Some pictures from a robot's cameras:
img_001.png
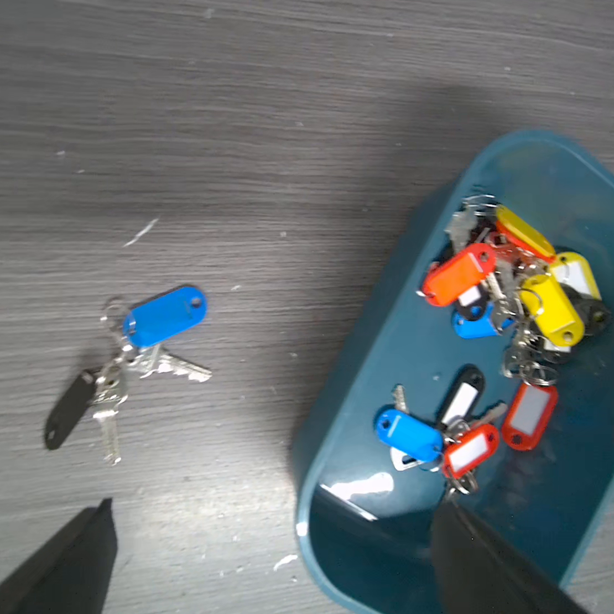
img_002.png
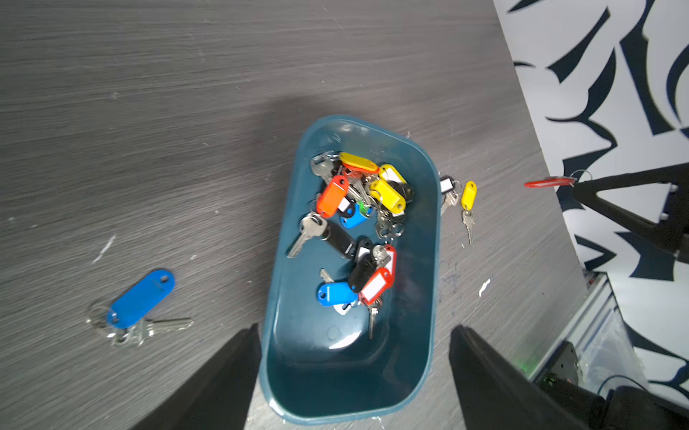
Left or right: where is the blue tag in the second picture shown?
left
